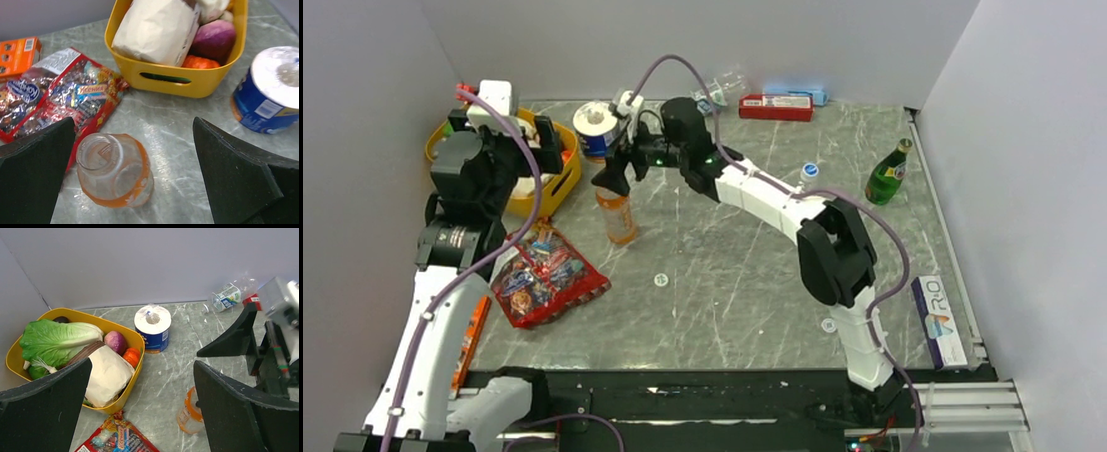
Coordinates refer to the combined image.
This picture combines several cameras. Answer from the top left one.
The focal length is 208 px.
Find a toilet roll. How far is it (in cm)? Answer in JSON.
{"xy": [276, 90], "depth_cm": 27.2}
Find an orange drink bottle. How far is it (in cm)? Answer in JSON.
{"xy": [115, 170], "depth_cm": 14.1}
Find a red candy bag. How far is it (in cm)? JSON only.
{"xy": [46, 98], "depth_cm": 34.9}
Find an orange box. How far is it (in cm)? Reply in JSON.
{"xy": [2, 58], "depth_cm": 44.5}
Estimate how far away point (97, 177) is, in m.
0.141
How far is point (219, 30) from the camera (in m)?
0.314
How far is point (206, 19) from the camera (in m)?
0.337
